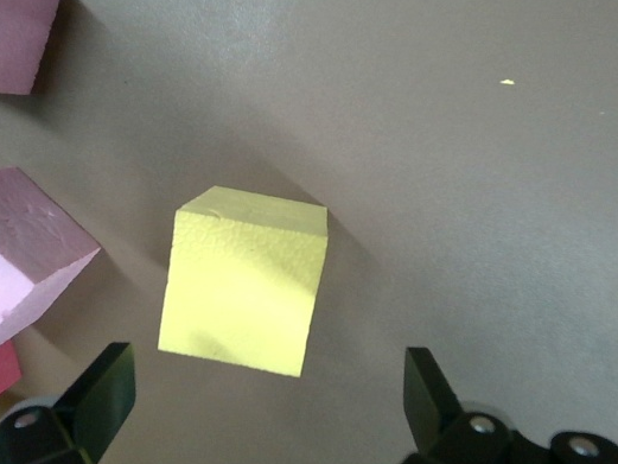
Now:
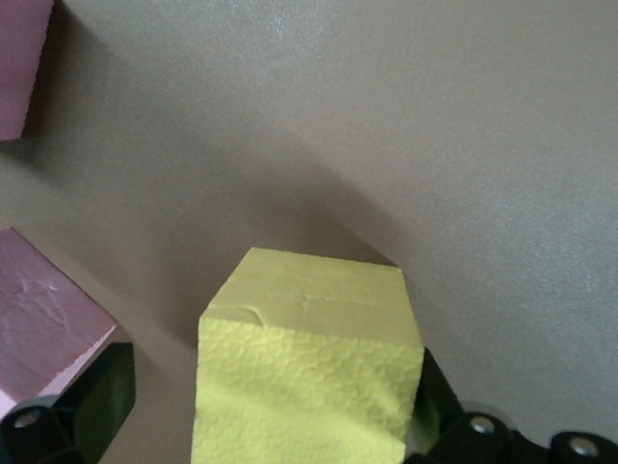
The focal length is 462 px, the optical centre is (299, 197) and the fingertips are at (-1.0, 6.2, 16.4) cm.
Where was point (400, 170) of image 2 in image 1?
[325, 129]
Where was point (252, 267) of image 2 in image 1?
[214, 194]
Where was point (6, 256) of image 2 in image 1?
[15, 186]
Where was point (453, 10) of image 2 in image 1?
[364, 11]
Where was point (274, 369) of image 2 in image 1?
[226, 249]
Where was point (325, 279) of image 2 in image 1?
[268, 205]
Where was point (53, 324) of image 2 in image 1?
[53, 238]
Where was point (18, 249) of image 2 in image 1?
[23, 183]
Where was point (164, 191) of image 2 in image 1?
[144, 140]
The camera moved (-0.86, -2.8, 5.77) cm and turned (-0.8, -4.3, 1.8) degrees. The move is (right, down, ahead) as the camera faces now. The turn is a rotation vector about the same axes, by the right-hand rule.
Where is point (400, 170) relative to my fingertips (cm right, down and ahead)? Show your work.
Same point in image 1: (325, 129)
Lens distortion: small
Corrected for the turn = (325, 129) rotated by (0.8, 4.3, -1.8) degrees = (358, 121)
Disparity in y = 121 - 170 = -49 px
Pixels from centre = 121 - 197 = -76 px
Depth = (focal length * move down - pixels from centre * move ahead) / disparity = (462 * (-2.8) - (-76) * 5.77) / (-49) = (-1293.6 - (-438.52)) / (-49) = -855.08 / (-49) = 17.5 cm
Right of the camera = (x - centre x) * depth / focal length = (400 - 299) * 17.5 / 462 = 3.8 cm
Down from the camera = (y - centre y) * depth / focal length = (170 - 197) * 17.5 / 462 = -1.0 cm
From the fingertips = (right, down, depth) - fingertips = (3.8, -1.0, 17.5) - (-1.0, 6.2, 16.4) = (4.8, -7.2, 1.1) cm
Between the fingers? no
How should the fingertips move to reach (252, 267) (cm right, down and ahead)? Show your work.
Same point in image 1: (214, 194)
Lens distortion: small
Corrected for the turn = (214, 194) rotated by (0.8, 4.3, -1.8) degrees = (249, 190)
Disparity in y = 190 - 267 = -77 px
Pixels from centre = 190 - 197 = -7 px
Depth = (focal length * move down - pixels from centre * move ahead) / disparity = (462 * (-2.8) - (-7) * 5.77) / (-77) = (-1293.6 - (-40.39)) / (-77) = -1253.21 / (-77) = 16.3 cm
Right of the camera = (x - centre x) * depth / focal length = (252 - 299) * 16.3 / 462 = -1.7 cm
Down from the camera = (y - centre y) * depth / focal length = (267 - 197) * 16.3 / 462 = 2.5 cm
From the fingertips = (right, down, depth) - fingertips = (-1.7, 2.5, 16.3) - (-1.0, 6.2, 16.4) = (-0.7, -3.7, -0.1) cm
Between the fingers? no
